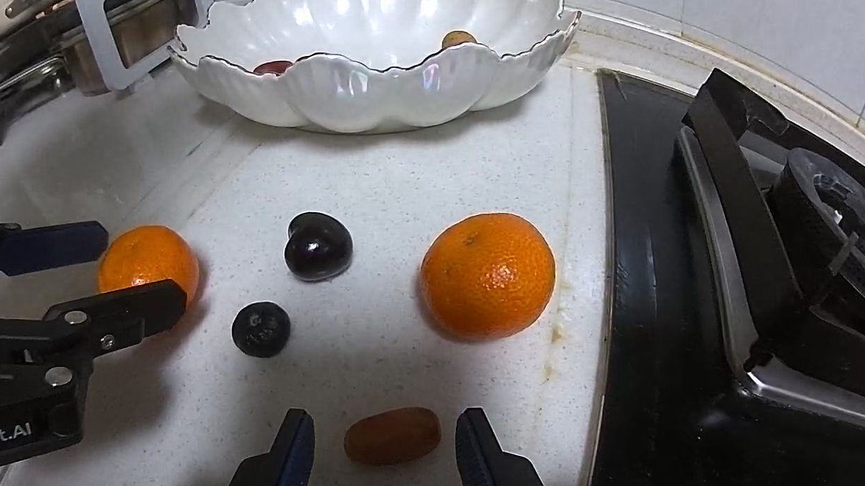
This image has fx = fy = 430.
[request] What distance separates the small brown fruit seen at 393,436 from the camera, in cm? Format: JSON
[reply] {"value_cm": 12.3}
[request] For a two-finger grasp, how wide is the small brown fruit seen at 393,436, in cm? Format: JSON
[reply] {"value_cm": 1.7}
